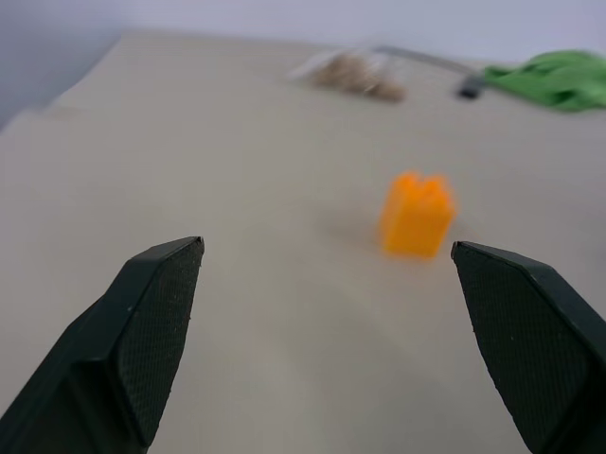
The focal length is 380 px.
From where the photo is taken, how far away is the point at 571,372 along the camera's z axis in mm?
61

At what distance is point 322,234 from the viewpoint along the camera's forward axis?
0.23 metres

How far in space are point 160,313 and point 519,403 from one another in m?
0.07

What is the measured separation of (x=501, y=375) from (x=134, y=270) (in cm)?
7.7

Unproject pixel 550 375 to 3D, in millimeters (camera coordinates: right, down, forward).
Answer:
(43, 26, 65)

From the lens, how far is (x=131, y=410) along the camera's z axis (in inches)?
2.41

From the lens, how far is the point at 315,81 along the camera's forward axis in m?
0.49

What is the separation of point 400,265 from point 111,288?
0.17 meters

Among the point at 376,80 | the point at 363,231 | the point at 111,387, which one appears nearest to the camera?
the point at 111,387

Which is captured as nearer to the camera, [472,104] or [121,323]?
[121,323]

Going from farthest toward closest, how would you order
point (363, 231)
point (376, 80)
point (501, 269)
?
1. point (376, 80)
2. point (363, 231)
3. point (501, 269)

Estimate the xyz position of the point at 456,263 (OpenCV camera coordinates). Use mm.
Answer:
(42, 10, 101)

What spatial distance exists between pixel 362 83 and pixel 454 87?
0.16 meters

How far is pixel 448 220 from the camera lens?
21.1cm

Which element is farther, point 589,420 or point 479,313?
point 479,313

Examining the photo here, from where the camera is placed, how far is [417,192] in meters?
0.22

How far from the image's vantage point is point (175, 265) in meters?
0.08

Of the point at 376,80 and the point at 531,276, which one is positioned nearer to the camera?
the point at 531,276

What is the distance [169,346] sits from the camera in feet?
0.25

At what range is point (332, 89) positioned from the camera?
1.563 feet

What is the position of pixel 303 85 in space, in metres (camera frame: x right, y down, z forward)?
(0.001, -0.182, 0.475)
